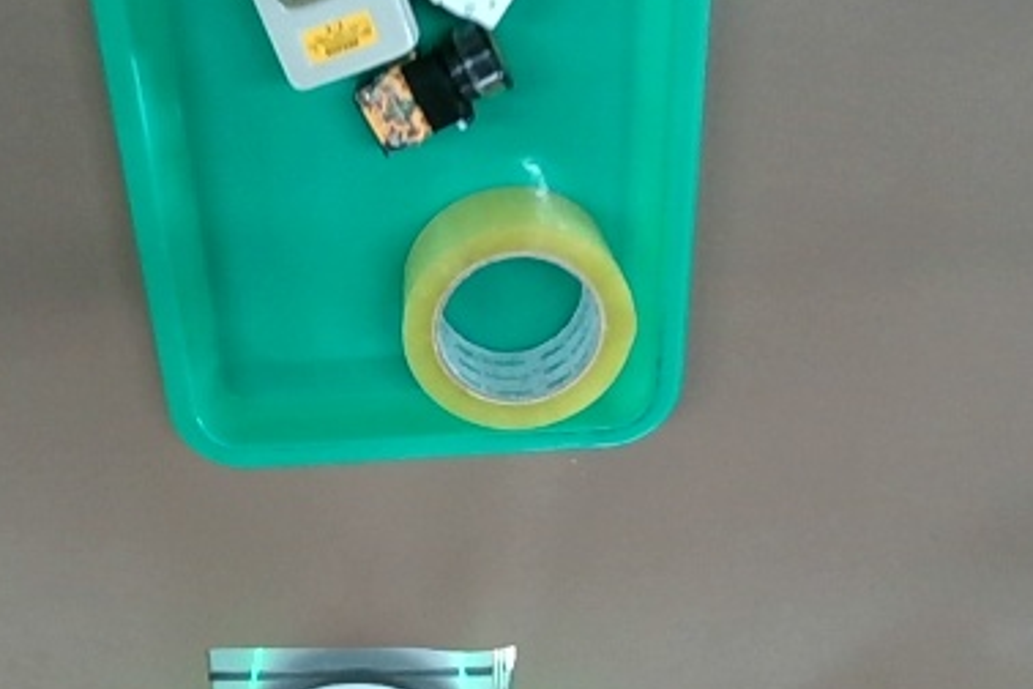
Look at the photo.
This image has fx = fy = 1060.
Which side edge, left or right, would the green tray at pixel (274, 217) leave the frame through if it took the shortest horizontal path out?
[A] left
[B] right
[A]
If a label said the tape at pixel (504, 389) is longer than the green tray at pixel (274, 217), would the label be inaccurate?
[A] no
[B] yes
[B]
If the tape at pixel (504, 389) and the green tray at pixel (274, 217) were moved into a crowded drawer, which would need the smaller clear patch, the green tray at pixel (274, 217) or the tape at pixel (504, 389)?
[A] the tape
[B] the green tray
[A]
